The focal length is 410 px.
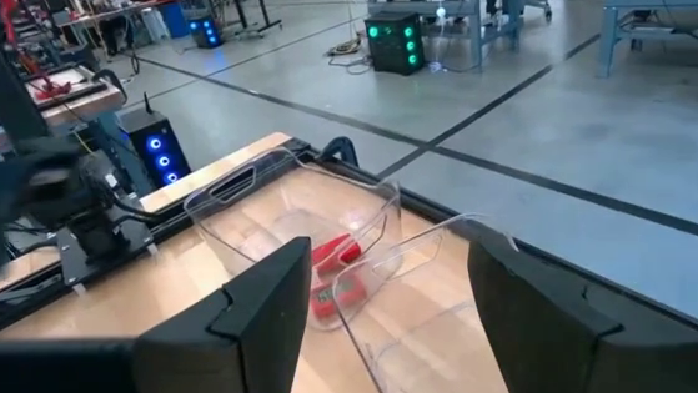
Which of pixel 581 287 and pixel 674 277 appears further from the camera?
pixel 674 277

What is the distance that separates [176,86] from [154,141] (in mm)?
2921

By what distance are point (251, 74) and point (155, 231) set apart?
439.5cm

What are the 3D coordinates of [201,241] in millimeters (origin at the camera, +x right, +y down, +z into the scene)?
(-229, 70, 637)

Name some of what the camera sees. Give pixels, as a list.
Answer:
- clear trays (371, 273)

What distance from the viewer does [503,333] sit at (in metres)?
0.09

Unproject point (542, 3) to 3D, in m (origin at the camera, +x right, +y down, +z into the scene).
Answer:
(2.117, -2.116, 4.298)

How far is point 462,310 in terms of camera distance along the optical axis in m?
0.43

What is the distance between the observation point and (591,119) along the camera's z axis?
7.810ft

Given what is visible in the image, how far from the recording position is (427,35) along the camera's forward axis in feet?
11.98

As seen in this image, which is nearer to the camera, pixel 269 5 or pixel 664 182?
pixel 664 182

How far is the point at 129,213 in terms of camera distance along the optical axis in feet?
2.10

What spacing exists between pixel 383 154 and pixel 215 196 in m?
1.91

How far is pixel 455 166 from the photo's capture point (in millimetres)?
2269

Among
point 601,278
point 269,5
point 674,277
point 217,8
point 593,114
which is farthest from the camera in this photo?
point 269,5

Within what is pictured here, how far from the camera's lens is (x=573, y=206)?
5.887 feet

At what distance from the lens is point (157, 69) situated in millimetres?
5506

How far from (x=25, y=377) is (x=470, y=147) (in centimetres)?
250.1
